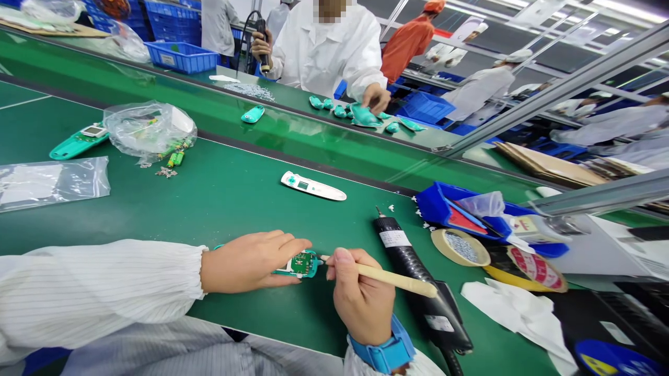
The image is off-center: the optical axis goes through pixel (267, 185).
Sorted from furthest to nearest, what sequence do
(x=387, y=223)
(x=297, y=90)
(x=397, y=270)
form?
(x=297, y=90)
(x=387, y=223)
(x=397, y=270)

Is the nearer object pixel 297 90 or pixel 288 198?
pixel 288 198

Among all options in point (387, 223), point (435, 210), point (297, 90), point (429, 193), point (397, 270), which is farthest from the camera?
point (297, 90)

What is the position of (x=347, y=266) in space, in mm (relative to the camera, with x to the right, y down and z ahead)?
(80, 107, 165)

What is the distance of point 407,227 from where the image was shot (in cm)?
31.7

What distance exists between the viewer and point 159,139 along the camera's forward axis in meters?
0.269

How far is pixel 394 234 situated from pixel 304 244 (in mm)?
175

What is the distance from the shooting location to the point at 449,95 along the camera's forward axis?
2.433 m

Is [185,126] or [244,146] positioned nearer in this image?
[185,126]

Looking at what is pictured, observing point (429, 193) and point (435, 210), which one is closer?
point (435, 210)

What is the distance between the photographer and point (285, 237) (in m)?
0.202

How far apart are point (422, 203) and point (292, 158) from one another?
0.310 metres

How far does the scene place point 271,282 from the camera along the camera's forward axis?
0.186 m

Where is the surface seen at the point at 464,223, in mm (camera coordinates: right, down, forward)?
(353, 88, 295)

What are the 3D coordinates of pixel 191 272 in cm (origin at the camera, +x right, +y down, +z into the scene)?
(-7.3, 11.0, 15.7)

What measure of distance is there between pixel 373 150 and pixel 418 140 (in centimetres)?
30.9

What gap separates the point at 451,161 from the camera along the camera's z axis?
2.001 feet

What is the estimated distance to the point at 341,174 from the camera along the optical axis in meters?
0.382

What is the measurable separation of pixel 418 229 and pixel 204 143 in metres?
0.501

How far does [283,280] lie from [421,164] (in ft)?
2.460

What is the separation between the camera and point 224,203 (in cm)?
27.4

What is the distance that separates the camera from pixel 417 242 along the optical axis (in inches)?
12.01

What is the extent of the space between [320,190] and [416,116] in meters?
3.209
